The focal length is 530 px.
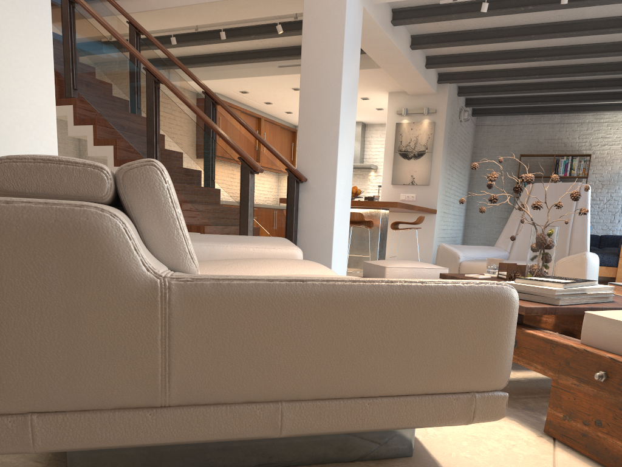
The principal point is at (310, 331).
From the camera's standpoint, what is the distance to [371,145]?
11920 millimetres

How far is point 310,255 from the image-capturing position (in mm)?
5462

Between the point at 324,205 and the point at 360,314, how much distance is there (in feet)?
14.5

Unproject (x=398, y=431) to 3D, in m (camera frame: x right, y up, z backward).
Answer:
(0.24, -0.27, -1.45)

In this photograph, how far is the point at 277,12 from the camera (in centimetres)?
585

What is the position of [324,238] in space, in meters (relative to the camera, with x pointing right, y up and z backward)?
(0.13, 0.95, -5.37)

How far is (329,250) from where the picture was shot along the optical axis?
5.37m

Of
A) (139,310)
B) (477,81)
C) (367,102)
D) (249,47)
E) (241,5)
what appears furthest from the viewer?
(367,102)

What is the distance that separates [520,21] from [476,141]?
5486mm

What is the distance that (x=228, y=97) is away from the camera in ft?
32.6

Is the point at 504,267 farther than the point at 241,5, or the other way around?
the point at 241,5

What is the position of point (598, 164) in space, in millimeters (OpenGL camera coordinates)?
(5816, 3390, -10708)

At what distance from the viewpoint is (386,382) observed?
1.12 meters

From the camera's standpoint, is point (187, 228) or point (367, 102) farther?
point (367, 102)

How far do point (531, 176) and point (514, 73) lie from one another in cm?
701

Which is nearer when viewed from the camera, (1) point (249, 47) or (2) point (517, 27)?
(2) point (517, 27)

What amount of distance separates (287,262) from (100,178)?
137 cm

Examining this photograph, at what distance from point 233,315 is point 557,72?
8697 millimetres

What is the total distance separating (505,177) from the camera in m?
11.5

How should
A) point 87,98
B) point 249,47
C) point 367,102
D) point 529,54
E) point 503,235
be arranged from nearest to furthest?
point 503,235, point 87,98, point 529,54, point 249,47, point 367,102

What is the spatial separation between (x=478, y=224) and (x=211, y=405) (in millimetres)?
11777

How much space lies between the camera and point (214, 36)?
277 inches

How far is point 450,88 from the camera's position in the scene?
866 cm
